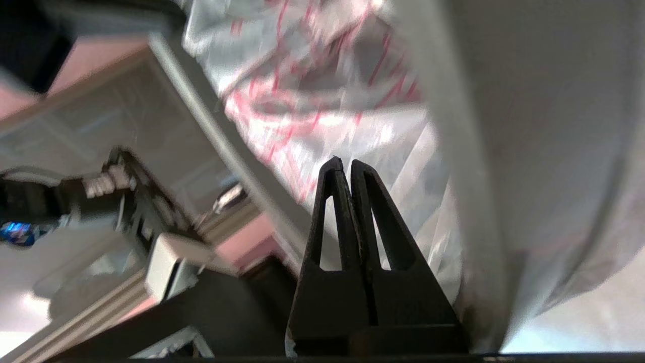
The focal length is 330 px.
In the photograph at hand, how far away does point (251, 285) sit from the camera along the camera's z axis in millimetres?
580

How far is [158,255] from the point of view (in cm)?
65.5

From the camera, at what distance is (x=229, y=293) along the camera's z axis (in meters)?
0.56

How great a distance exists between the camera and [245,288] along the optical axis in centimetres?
57.1

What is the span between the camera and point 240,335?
502mm
